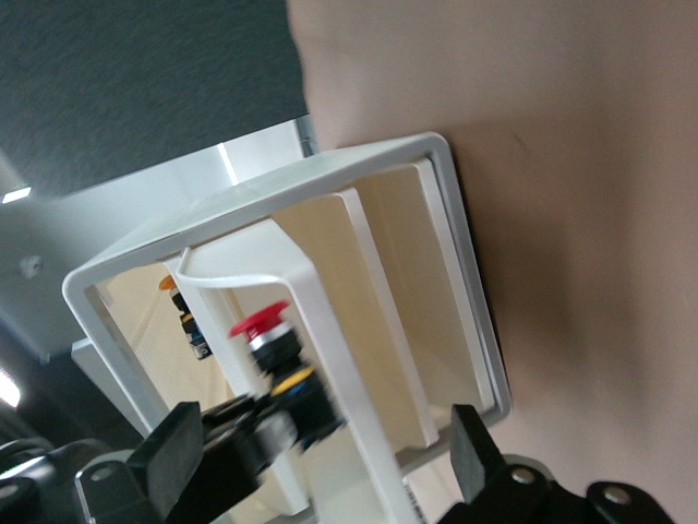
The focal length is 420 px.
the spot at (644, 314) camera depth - 21.9 cm
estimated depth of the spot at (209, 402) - 41.2 cm
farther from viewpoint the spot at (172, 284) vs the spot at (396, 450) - The spot at (396, 450)
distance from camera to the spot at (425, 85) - 33.5 cm
